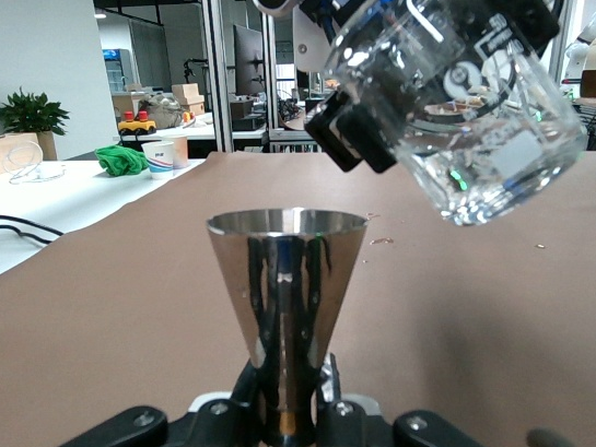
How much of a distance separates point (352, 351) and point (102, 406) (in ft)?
0.63

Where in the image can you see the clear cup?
[475,107]

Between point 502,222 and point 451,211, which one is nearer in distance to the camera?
point 451,211

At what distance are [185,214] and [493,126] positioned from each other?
623mm

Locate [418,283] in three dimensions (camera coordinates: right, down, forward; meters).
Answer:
(0.132, 0.066, 0.458)

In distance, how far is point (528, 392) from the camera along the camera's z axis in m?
0.29

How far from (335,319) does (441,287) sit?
35.4 centimetres

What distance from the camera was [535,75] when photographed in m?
0.18

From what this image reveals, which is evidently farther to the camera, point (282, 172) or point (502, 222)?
point (282, 172)

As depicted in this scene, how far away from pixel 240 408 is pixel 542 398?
10.21 inches

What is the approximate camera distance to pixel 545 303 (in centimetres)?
40.3

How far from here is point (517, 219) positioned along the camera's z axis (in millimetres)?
641

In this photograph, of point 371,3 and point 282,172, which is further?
point 282,172

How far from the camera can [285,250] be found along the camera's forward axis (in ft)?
0.34

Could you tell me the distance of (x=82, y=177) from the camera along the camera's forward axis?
1.12m

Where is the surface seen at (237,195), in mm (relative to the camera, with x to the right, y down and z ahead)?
(-119, -56, 853)

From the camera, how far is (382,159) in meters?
0.23

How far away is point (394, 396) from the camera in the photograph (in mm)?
297
